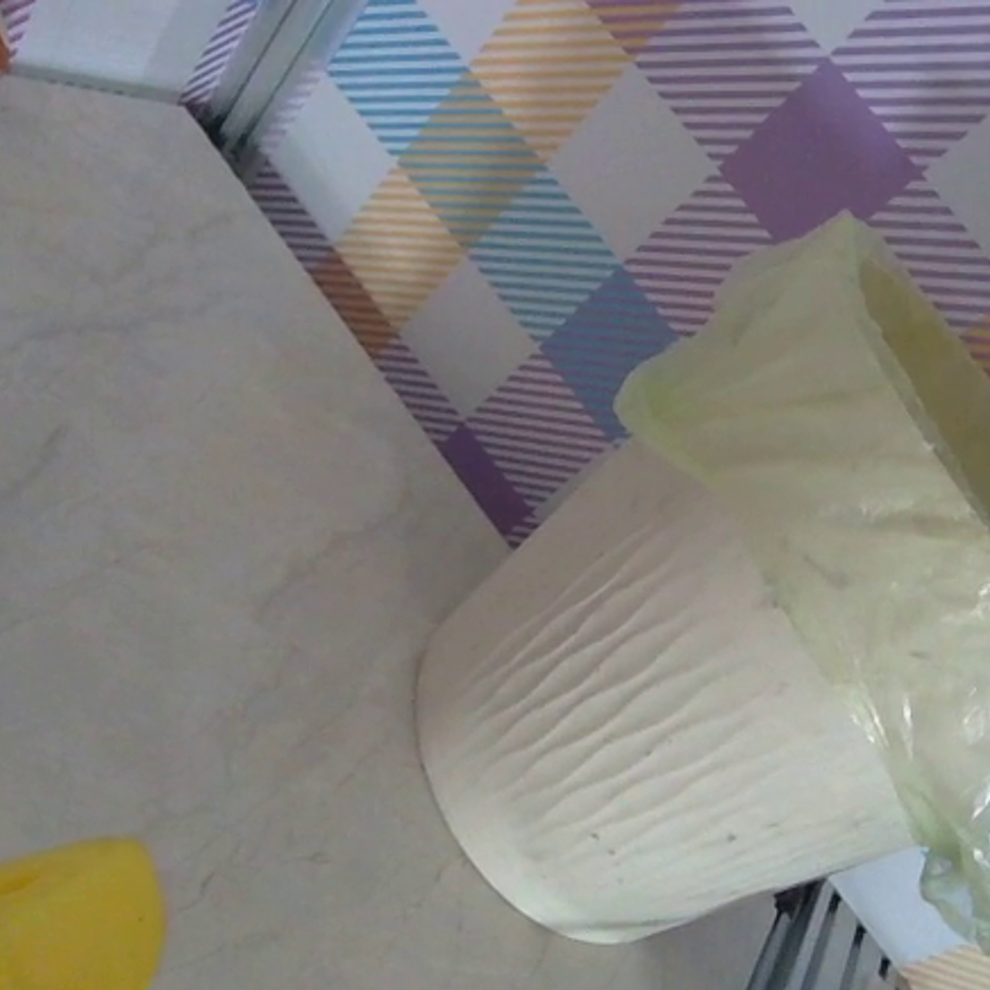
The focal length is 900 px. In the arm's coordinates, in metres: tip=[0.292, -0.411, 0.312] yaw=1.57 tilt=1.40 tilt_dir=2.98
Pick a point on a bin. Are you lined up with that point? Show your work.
Bin: at (655, 730)
Going straight down, the gripper lands: below the image
Gap right in the image ≈ 0.155 m
Gap up in the image ≈ 0.185 m
Image right, in the arm's axes = (cos(yaw), sin(yaw)) = (cos(1.57), sin(1.57)) = (0.001, 1.000)
Image up, in the arm's axes = (-sin(yaw), cos(yaw)) = (-1.000, 0.001)
Move = gap right · image right + gap up · image up = 0.155 · (0.001, 1.000) + 0.185 · (-1.000, 0.001) = (-0.185, 0.155) m
New position = tip + move = (0.292, -0.411) + (-0.185, 0.155) = (0.107, -0.256) m
Distance to move = √((-0.185)² + 0.155²) = 0.241 m
Lined up (within 0.02 m)? 0.241 ≥ 0.02, so no
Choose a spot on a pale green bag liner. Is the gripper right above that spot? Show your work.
Pale green bag liner: at (907, 611)
Going straight down, the gripper lands: below the image
Gap right in the image ≈ 0.155 m
Gap up in the image ≈ 0.164 m
Image right, in the arm's axes = (cos(yaw), sin(yaw)) = (cos(1.57), sin(1.57)) = (0.001, 1.000)
Image up, in the arm's axes = (-sin(yaw), cos(yaw)) = (-1.000, 0.001)
Move = gap right · image right + gap up · image up = 0.155 · (0.001, 1.000) + 0.164 · (-1.000, 0.001) = (-0.164, 0.155) m
New position = tip + move = (0.292, -0.411) + (-0.164, 0.155) = (0.128, -0.256) m
Distance to move = √((-0.164)² + 0.155²) = 0.226 m
Lined up (within 0.02 m)? 0.226 ≥ 0.02, so no
